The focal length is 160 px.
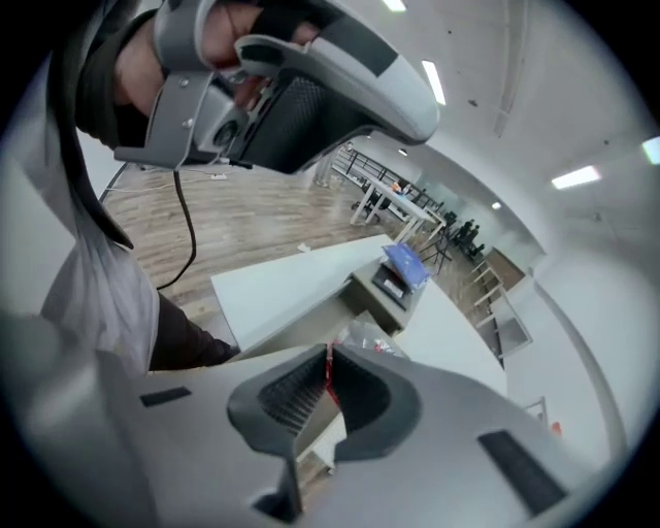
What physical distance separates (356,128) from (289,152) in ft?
0.149

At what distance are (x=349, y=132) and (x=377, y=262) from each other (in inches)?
9.05

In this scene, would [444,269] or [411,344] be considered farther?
[444,269]

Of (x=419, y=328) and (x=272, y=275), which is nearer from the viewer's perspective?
(x=272, y=275)

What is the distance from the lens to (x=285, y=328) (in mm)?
152

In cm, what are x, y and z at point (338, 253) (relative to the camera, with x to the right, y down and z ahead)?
(1.7, -3.4, 36.5)

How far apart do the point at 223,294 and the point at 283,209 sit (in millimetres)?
1871

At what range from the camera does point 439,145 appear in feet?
9.217

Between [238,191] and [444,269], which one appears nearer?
[238,191]

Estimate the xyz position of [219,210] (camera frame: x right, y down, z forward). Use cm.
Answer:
(-114.9, -57.8, 133.6)

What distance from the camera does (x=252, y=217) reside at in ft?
4.885

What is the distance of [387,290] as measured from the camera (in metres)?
0.230

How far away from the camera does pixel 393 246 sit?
28.9 cm

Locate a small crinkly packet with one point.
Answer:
(363, 335)

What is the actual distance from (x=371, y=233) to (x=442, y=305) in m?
2.173

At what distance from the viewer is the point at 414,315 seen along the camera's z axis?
0.340 m

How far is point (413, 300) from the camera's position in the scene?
24.6 cm

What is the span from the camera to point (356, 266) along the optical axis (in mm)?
362
